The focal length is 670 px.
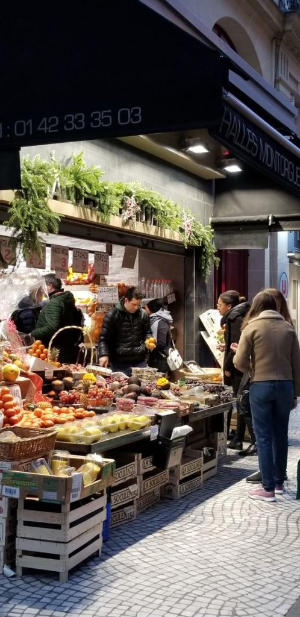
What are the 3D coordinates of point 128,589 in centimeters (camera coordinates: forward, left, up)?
(420, 14, -175)

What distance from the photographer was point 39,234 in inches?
327

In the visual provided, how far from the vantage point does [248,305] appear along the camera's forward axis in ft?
29.3

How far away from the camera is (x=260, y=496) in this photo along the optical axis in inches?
250

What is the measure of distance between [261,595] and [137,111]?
10.2ft

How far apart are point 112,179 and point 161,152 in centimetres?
131

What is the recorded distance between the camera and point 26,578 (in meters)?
4.32

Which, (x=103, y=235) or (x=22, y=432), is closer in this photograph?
(x=22, y=432)

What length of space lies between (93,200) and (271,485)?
4.08m

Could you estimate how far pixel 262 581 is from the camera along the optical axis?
440 cm

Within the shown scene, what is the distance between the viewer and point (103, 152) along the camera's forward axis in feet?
30.2

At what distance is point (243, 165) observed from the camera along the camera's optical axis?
38.3 feet

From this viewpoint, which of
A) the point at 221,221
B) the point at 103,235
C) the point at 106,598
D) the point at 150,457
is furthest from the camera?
the point at 221,221

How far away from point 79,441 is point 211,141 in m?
6.62

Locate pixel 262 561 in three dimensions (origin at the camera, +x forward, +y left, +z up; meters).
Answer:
(4.76, -0.79, -1.79)

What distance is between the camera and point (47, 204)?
734 cm

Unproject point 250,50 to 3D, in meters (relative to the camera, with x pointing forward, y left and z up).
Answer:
(15.10, -2.25, 5.79)

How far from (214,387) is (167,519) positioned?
2382 mm

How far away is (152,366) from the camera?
10.0 meters

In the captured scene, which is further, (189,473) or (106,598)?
(189,473)

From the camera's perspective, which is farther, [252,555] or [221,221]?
[221,221]

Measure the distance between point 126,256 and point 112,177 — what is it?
3.71 feet

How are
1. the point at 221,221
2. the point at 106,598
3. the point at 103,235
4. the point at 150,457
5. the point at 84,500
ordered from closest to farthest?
the point at 106,598 → the point at 84,500 → the point at 150,457 → the point at 103,235 → the point at 221,221
